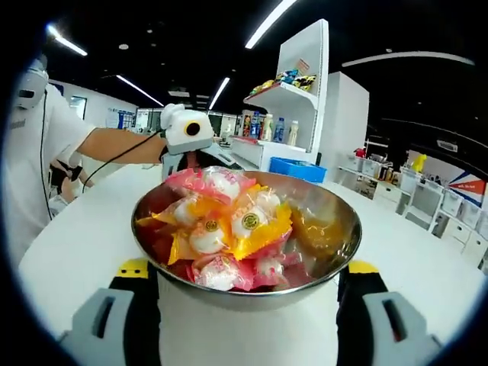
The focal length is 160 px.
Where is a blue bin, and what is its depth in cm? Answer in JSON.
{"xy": [303, 171], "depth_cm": 77.2}
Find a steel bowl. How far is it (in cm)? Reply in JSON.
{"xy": [310, 197], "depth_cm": 19.5}
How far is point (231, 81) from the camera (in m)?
4.183
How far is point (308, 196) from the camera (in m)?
0.197
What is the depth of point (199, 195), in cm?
13.4
